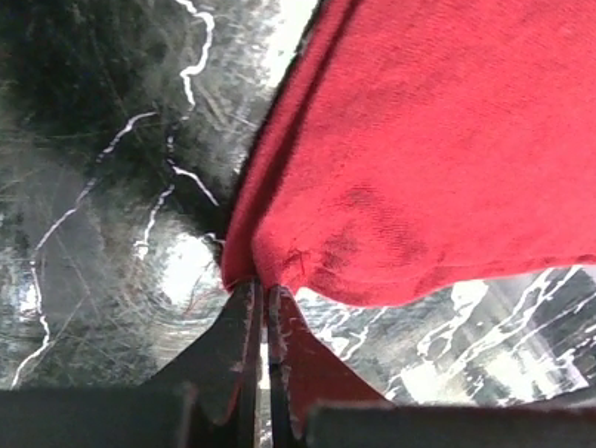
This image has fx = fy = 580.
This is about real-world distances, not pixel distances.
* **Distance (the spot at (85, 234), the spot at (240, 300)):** 4 cm
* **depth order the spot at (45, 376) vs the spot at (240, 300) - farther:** The spot at (45, 376)
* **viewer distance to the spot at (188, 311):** 16 cm
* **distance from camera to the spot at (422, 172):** 15 cm
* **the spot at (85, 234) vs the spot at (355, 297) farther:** The spot at (355, 297)
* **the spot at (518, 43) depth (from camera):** 12 cm
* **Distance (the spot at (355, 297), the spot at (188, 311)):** 5 cm
